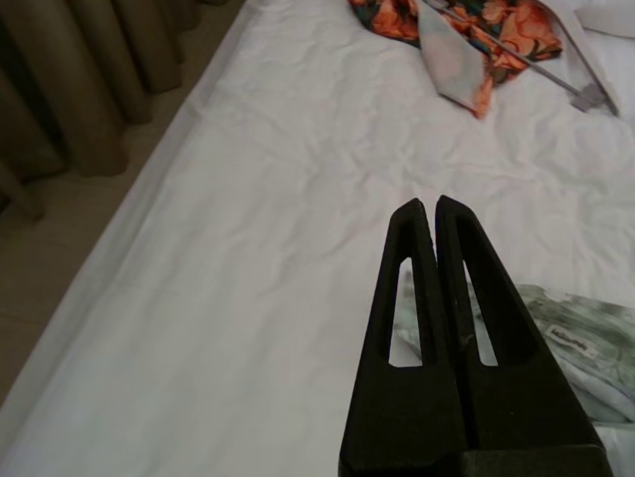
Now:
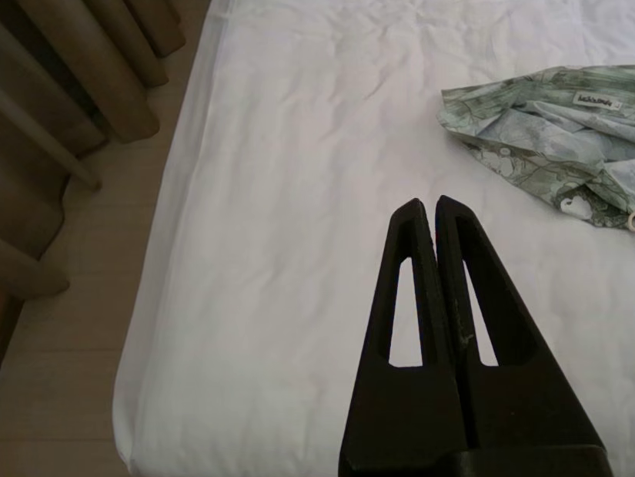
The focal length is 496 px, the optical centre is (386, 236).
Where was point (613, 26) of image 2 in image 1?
[607, 238]
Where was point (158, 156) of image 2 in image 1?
[115, 199]
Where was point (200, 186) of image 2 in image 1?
[99, 322]
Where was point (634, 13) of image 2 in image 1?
[632, 229]
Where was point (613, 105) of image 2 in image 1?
[588, 351]
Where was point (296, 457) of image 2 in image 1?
out of view
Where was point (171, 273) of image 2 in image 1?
[21, 436]
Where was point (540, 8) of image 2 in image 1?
[536, 195]
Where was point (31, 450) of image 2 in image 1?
out of view
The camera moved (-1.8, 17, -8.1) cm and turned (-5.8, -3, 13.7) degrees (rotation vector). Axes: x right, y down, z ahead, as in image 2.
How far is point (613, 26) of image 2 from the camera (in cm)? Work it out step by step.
In image 1: (607, 238)
Lens distortion: small
Without the rotation = (607, 238) rotated by (5.8, 3, -13.7) degrees = (629, 130)
Parallax in y = 130 - 26 = 104 px
Pixels from centre = 130 - 236 = -106 px
Depth = (focal length * move down - pixels from centre * move ahead) / parallax = (496 * 17 - (-106) * (-8.1)) / 104 = (8432 - 858.6) / 104 = 7573.4 / 104 = 72.8 cm
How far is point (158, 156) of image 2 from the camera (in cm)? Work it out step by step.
In image 1: (115, 199)
Lens distortion: small
Without the rotation = (115, 199) rotated by (5.8, 3, -13.7) degrees = (139, 211)
Parallax in y = 211 - 156 = 55 px
Pixels from centre = 211 - 236 = -25 px
Depth = (focal length * move down - pixels from centre * move ahead) / parallax = (496 * 17 - (-25) * (-8.1)) / 55 = (8432 - 202.5) / 55 = 8229.5 / 55 = 149.6 cm
